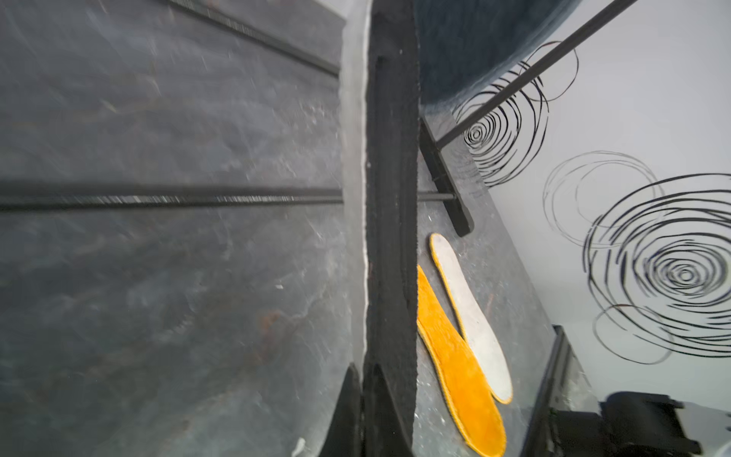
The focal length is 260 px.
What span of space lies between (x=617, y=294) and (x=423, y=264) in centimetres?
52.8

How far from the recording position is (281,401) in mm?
179

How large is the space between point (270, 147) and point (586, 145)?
67.8 centimetres

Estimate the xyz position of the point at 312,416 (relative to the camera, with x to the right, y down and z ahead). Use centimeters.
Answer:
(-3.8, 12.9, 18.9)

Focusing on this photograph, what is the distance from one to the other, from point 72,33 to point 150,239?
149mm

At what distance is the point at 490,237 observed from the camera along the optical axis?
554 mm

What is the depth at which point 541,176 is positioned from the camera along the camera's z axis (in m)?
0.632

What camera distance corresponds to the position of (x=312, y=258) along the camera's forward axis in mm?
239

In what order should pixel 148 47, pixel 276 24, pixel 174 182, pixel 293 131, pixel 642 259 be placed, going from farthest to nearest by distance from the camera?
pixel 642 259 → pixel 276 24 → pixel 293 131 → pixel 148 47 → pixel 174 182

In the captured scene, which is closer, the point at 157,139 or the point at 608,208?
the point at 157,139

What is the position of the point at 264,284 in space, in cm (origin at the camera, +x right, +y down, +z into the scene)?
(-7.8, 3.9, 20.2)

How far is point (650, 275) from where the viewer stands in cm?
52.5

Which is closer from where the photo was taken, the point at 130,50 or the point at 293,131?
the point at 130,50

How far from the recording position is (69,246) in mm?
139

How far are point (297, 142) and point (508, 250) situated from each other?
21.02 inches

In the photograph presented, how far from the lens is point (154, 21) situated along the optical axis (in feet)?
0.726

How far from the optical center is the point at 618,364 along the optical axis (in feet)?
1.887
